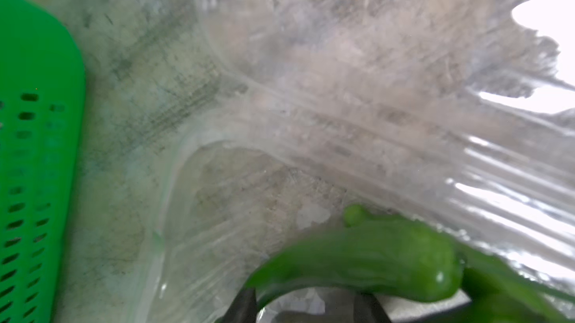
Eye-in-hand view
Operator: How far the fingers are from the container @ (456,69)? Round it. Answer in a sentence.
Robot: The distance separating the container @ (456,69) from the fingertips is 10 cm.
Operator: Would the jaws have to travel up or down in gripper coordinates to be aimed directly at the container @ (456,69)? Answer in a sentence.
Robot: To aim directly at the container @ (456,69), the end effector must shift, in its own frame, up.
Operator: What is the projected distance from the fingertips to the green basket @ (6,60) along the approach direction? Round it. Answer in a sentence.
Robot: The along-axis distance from the fingertips to the green basket @ (6,60) works out to 4 cm.
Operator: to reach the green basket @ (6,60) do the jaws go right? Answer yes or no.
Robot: No
